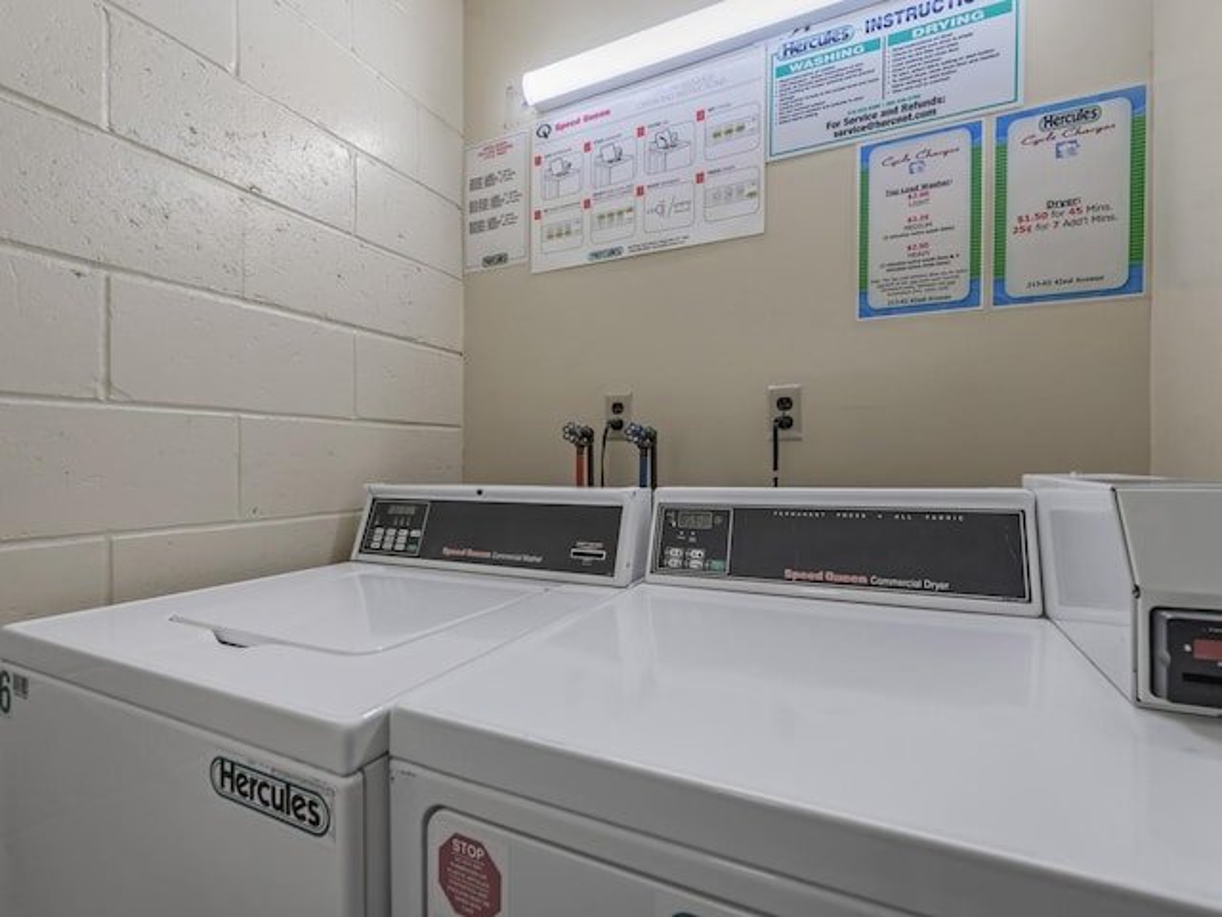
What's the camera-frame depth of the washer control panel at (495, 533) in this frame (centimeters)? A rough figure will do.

approximately 139 cm

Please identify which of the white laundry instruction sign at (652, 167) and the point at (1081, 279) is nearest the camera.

the point at (1081, 279)

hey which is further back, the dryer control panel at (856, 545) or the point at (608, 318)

the point at (608, 318)

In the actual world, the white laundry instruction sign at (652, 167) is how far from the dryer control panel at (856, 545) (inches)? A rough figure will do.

approximately 42 in

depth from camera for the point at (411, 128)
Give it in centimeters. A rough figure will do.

approximately 180 cm

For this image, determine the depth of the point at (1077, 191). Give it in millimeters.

approximately 1348 mm

